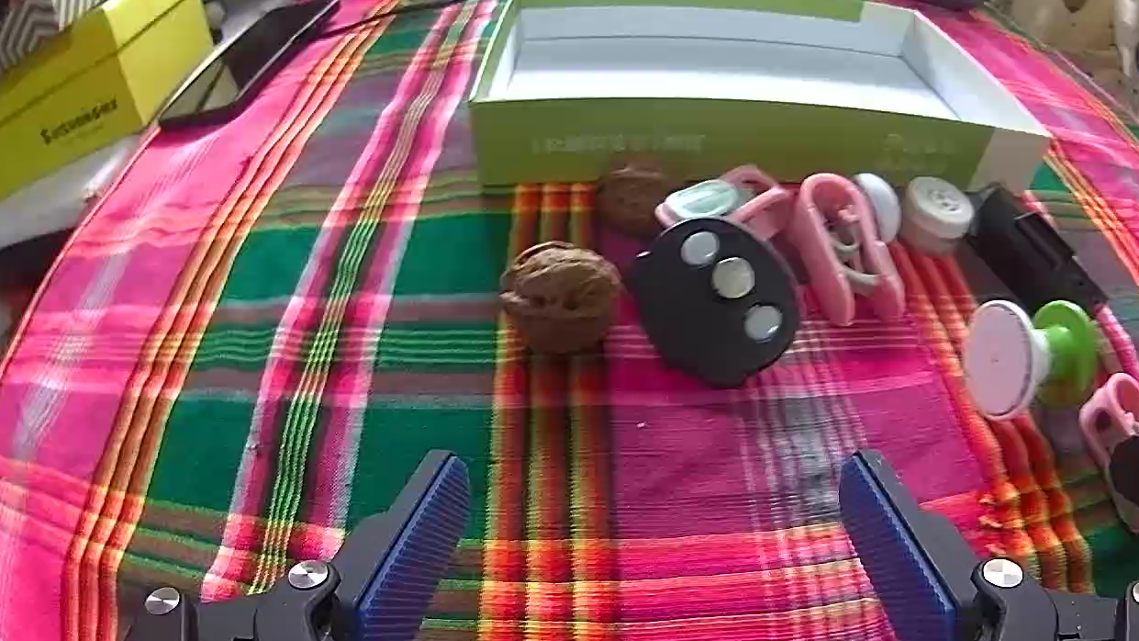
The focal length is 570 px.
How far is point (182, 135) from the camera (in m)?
0.24
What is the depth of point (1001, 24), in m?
0.45
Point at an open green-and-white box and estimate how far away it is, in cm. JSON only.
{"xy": [746, 79], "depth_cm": 27.2}
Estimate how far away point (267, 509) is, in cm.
11.7
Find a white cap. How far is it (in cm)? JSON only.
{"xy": [936, 214], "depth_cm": 18.0}
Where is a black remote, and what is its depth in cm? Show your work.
Location: (716, 301)
Edges: (668, 229), (763, 369)
Span in pixels = √((763 − 668)² + (369 − 229)²) = 169 px
Physical span ≈ 4.6 cm
Distance = focal length × physical span / span in pixels = 570 × 4.6 / 169 = 15.5 cm
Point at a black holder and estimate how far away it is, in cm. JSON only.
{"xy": [1031, 249], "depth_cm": 17.2}
